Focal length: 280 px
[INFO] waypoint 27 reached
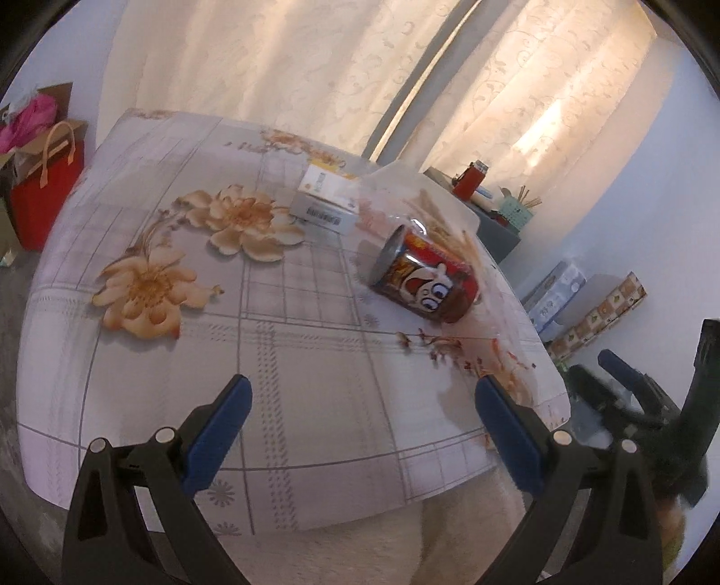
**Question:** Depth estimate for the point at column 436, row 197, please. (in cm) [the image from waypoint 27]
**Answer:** 31 centimetres

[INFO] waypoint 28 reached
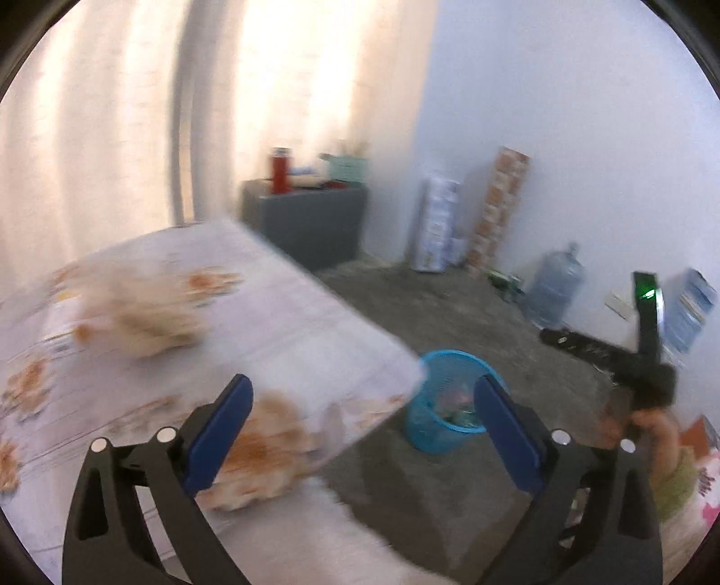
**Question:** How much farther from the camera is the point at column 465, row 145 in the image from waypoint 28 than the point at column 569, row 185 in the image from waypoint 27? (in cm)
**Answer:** 24 centimetres

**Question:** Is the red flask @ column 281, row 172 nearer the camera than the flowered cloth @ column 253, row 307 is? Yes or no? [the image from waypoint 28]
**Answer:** no

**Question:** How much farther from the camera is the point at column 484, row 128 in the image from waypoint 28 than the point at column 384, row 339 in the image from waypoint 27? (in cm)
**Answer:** 106 centimetres

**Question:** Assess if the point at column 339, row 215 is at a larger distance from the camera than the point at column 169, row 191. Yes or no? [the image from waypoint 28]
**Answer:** yes

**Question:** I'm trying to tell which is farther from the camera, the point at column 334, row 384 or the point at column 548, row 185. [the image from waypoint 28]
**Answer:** the point at column 548, row 185

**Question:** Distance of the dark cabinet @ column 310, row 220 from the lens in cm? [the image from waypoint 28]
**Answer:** 114 centimetres

